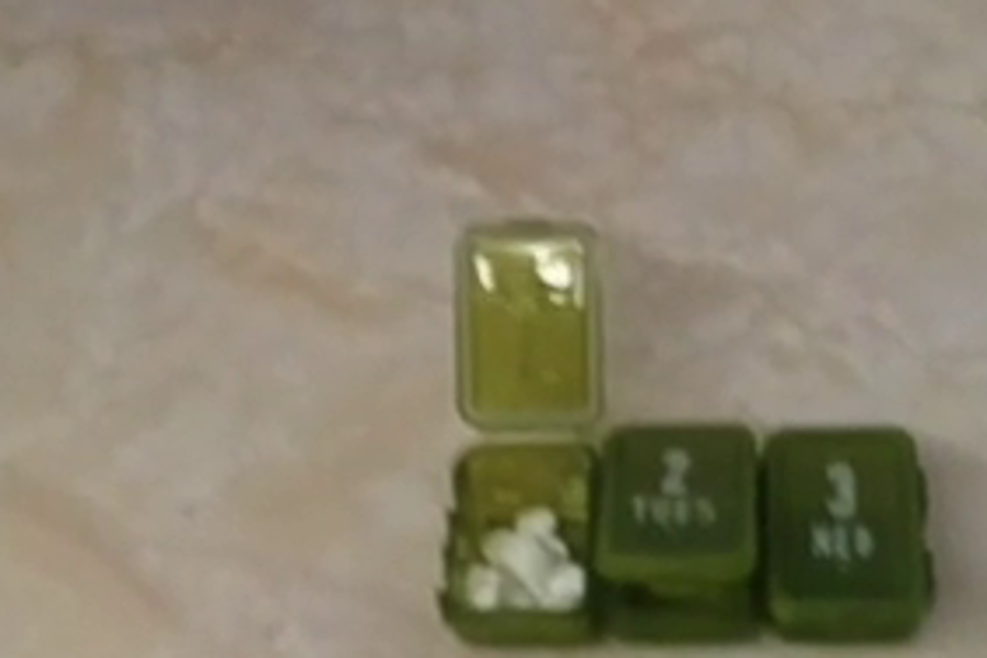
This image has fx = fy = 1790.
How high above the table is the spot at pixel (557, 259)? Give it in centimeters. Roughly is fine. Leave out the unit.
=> 4
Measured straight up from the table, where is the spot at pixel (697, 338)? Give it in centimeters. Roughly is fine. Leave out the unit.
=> 0
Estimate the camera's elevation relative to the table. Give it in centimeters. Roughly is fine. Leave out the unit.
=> 29
